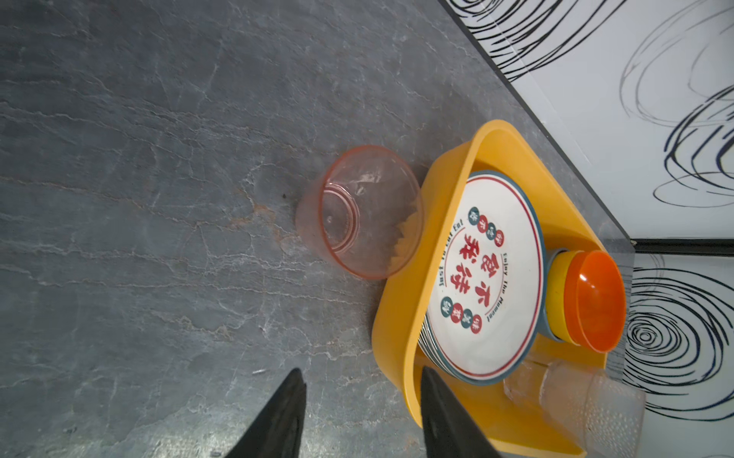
Q1. Moving sideways, through which edge could the yellow-orange bin at (x=513, y=153) leave the frame after the shorter trip: right or left?
A1. Right

Q2. If you guide a person sharing the camera's view toward the yellow-orange bin at (x=513, y=153) by clock directions, with 12 straight ahead, is it closer to 9 o'clock or 3 o'clock?
A2. 3 o'clock

